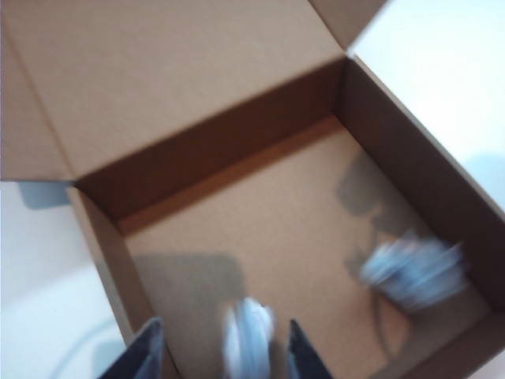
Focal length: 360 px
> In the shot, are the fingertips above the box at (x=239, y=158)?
No.
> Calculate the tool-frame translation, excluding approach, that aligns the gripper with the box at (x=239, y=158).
It's 8 mm left and 36 mm down.
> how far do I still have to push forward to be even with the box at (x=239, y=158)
Looks like 196 mm.
